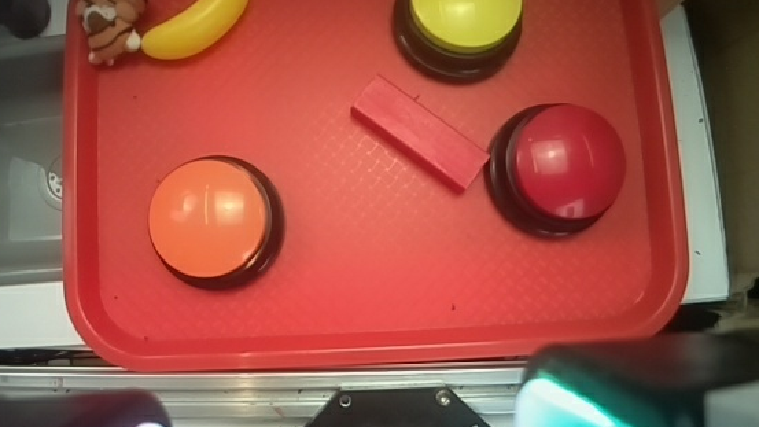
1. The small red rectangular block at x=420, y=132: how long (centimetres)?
9.2cm.
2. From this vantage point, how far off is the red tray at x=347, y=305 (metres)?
0.298m.
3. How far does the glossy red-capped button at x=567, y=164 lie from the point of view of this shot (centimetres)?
27.0cm.
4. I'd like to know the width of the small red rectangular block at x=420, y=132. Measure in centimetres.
3.1cm.
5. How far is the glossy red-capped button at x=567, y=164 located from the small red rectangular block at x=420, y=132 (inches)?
3.6in.
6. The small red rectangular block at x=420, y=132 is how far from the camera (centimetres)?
29.0cm.
